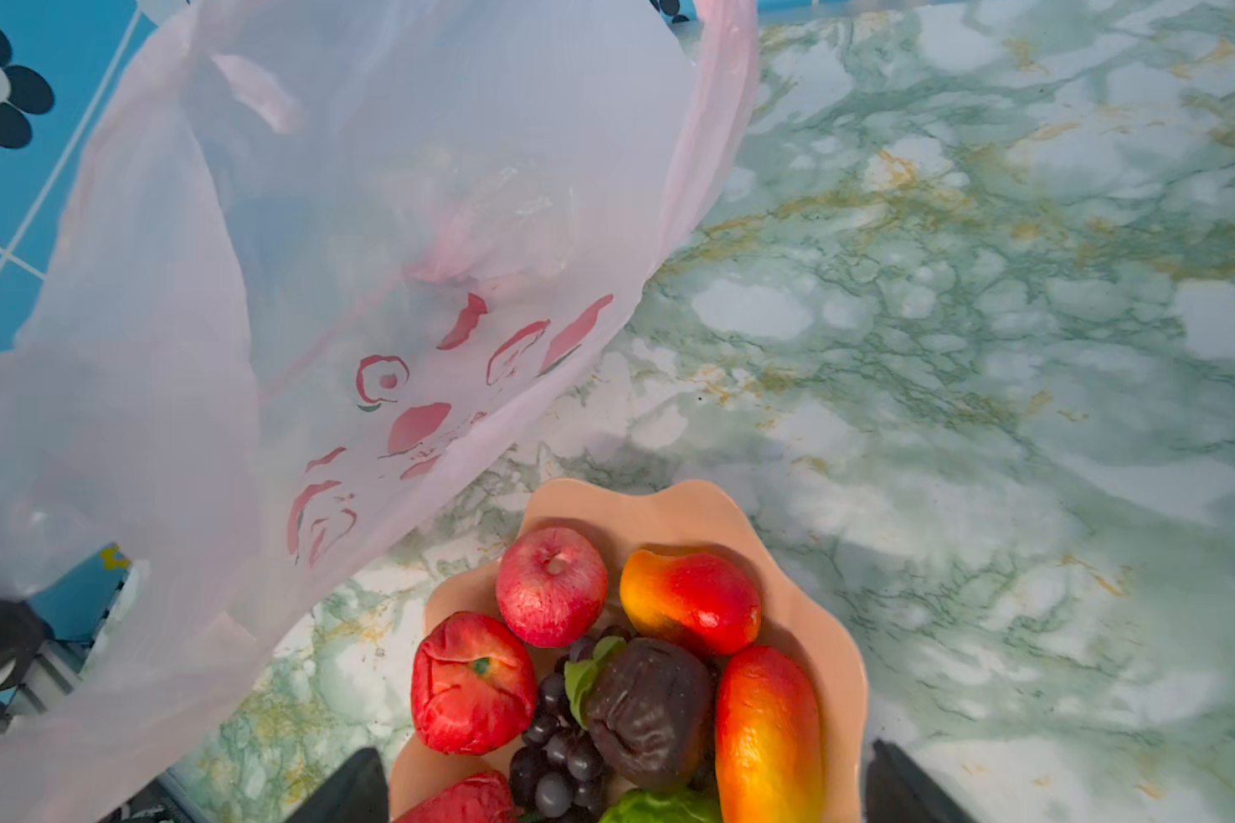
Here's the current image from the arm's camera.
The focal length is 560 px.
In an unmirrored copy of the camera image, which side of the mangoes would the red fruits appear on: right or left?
left
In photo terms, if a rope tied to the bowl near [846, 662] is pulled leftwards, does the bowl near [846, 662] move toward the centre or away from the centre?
toward the centre
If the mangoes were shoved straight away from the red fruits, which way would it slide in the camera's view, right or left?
right
